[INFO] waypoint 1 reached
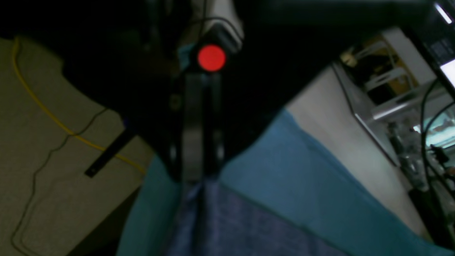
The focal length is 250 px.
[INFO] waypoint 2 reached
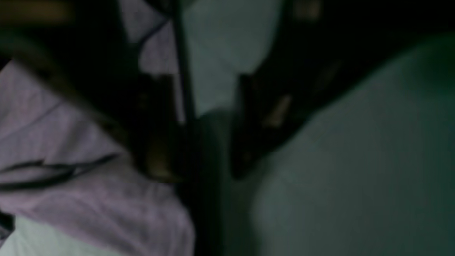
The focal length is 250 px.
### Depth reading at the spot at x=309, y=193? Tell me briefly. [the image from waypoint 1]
The spot at x=309, y=193 is at a depth of 0.296 m.

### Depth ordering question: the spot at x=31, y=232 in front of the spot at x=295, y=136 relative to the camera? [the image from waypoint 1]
No

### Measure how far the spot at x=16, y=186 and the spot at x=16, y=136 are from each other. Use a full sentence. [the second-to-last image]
distance from the spot at x=16, y=186 to the spot at x=16, y=136 is roughly 0.175 m

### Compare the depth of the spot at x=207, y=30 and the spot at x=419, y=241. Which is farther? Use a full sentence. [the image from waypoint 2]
Comparing how far the spot at x=207, y=30 and the spot at x=419, y=241 are from the camera, the farther is the spot at x=207, y=30.

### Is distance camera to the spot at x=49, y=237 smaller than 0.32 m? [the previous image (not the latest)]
No

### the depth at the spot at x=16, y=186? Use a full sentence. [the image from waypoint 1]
Measured from the camera, the spot at x=16, y=186 is 0.714 m away.

